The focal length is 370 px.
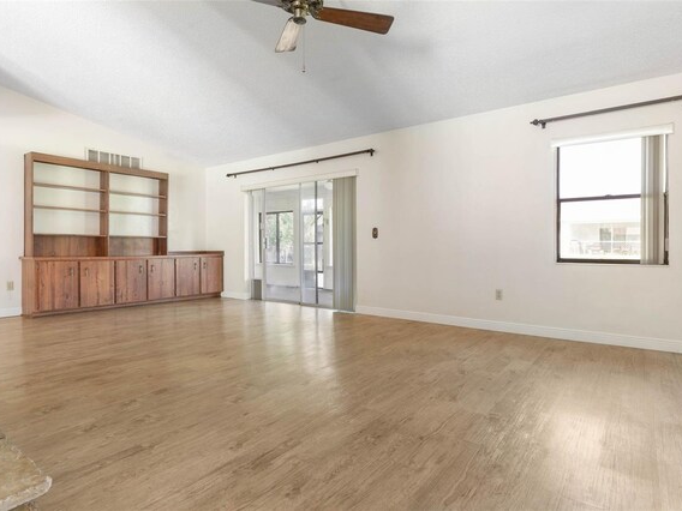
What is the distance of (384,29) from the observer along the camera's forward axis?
2.74 meters

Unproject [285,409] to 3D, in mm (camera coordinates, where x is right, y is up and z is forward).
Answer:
(-342, -952, 2318)

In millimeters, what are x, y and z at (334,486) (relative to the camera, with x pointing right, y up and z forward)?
(-26, -964, 1560)

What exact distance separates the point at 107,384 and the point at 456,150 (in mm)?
4435

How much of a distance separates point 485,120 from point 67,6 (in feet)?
15.5

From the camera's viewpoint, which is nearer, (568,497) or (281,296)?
(568,497)

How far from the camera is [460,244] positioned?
4.78 m

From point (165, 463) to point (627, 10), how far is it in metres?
4.33

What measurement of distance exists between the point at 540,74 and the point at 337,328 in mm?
3585

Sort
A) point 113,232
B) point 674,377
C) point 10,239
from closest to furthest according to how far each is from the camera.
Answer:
point 674,377
point 10,239
point 113,232

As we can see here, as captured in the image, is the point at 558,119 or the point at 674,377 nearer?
the point at 674,377

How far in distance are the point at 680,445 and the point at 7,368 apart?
15.3 feet

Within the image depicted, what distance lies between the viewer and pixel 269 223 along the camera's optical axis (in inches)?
334

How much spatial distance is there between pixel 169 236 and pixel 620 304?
7.43 metres

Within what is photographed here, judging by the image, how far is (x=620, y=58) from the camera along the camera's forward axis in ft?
11.0

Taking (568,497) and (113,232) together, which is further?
(113,232)

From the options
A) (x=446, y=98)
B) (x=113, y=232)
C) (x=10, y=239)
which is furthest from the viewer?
(x=113, y=232)

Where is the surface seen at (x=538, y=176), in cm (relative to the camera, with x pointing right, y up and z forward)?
(226, 90, 420)

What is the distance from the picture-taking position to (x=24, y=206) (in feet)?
18.8

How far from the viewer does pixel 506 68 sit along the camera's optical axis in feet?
12.2

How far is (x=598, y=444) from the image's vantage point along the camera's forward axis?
1862 mm

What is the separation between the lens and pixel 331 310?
241 inches

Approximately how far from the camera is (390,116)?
16.4ft
